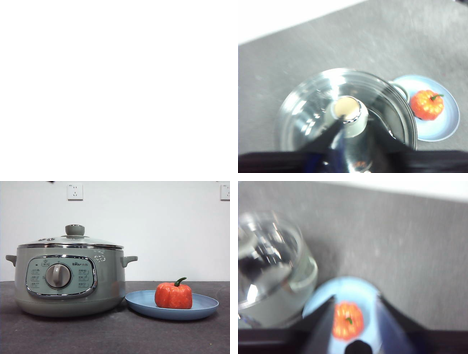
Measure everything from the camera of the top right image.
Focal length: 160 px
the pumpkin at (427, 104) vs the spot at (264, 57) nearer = pumpkin at (427, 104)
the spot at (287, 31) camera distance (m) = 0.651
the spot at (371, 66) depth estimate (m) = 0.554
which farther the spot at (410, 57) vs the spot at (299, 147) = spot at (410, 57)
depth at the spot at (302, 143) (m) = 0.313
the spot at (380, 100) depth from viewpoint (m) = 0.352
